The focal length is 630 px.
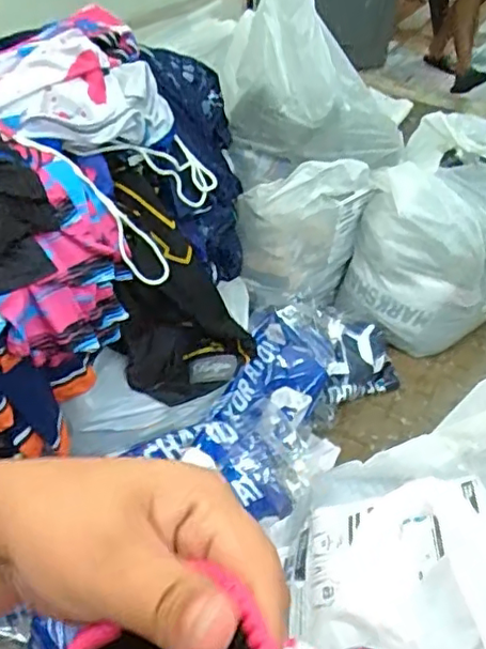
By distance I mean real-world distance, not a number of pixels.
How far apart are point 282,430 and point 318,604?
1.305 feet

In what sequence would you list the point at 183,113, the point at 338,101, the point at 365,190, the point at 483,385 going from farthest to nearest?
the point at 365,190 > the point at 338,101 > the point at 183,113 > the point at 483,385

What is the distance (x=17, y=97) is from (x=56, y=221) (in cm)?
25.5

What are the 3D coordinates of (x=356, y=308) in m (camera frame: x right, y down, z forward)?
(0.255, -0.036, 1.403)

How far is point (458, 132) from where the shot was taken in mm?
1383

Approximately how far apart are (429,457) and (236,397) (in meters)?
0.479

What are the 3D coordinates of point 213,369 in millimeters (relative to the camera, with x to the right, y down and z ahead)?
(-54, 81, 1137)

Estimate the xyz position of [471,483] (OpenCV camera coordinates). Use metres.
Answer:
(0.263, 0.183, 0.722)

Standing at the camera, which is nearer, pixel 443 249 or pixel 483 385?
pixel 483 385

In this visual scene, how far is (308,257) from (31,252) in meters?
0.664

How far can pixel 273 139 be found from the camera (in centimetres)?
122.2

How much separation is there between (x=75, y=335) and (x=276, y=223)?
1.863 ft

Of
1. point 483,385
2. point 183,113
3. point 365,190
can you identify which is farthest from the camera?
point 365,190

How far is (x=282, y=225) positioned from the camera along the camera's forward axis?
1262 mm

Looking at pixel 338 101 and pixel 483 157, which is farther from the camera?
pixel 483 157

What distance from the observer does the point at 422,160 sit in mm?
1375

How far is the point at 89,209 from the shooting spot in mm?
907

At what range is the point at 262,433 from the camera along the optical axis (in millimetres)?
1085

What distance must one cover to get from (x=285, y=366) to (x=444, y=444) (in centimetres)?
51.9

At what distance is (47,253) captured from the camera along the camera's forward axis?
31.03 inches

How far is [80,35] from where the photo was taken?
940 millimetres

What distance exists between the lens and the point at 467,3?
2.441 m

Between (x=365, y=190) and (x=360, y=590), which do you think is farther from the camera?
(x=365, y=190)
